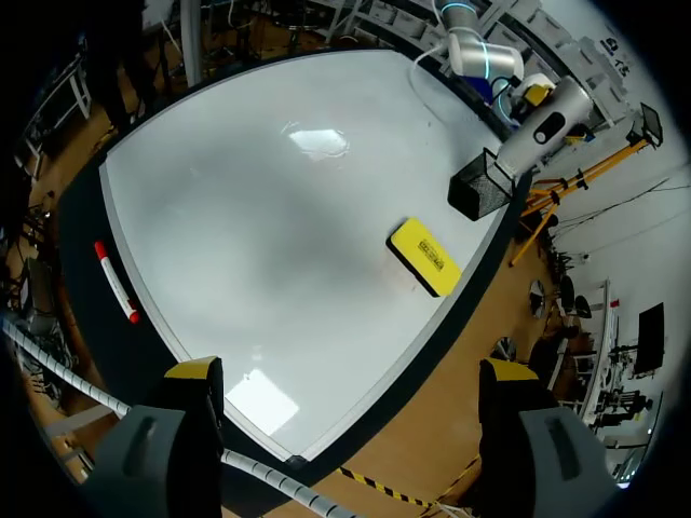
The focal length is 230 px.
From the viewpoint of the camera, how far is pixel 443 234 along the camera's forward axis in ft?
1.103

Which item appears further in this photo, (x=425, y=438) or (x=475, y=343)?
(x=475, y=343)

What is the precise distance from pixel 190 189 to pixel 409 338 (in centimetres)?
35.0

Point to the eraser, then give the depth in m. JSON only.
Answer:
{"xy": [423, 257], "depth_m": 0.281}

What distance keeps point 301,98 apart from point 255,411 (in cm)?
48.0

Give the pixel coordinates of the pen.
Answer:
[113, 282]

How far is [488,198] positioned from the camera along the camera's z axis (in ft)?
1.022

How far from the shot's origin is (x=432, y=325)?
11.52 inches

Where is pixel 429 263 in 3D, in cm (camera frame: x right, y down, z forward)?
(10.0, 0.0, 28.1)

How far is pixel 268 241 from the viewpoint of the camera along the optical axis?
25.3 cm

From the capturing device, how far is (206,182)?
0.243m

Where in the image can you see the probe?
[545, 130]

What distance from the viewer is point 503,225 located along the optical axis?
41.0cm

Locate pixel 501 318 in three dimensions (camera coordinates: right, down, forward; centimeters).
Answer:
(111.2, 40.6, 138.6)

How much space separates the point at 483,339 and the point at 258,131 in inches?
63.08

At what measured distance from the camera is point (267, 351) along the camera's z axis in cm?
22.3

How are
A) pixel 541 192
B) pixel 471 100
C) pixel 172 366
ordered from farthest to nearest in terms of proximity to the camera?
1. pixel 541 192
2. pixel 471 100
3. pixel 172 366

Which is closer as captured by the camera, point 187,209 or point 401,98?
point 187,209

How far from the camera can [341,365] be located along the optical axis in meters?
0.244

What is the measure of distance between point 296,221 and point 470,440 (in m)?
1.783
